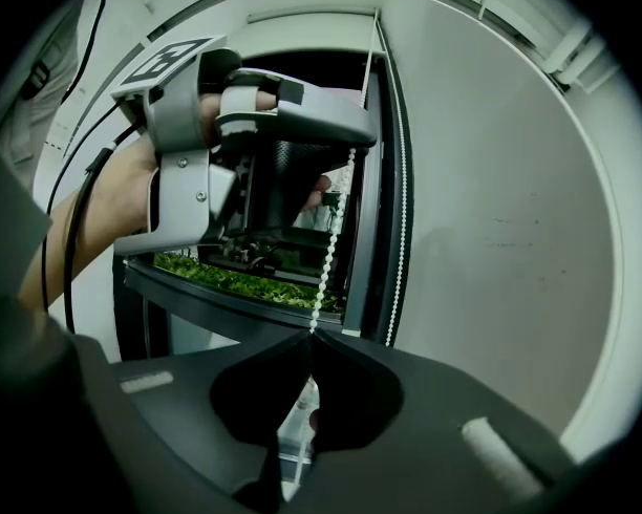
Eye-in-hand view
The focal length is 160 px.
I need to know which of pixel x=414, y=205 and pixel x=289, y=152 is farther from the camera. Return JSON.
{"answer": "pixel x=414, y=205"}
Pick the nearer of pixel x=403, y=186 and pixel x=318, y=113. Return JSON.
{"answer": "pixel x=318, y=113"}
Find the depth of pixel x=223, y=297. [millimetres] Return JSON.
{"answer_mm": 279}
Please tell me the depth of pixel x=388, y=164 as seen from the camera. [millimetres] Return JSON.
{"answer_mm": 269}
Pixel x=236, y=294 — depth (millimetres)? Return JSON.
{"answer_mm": 292}
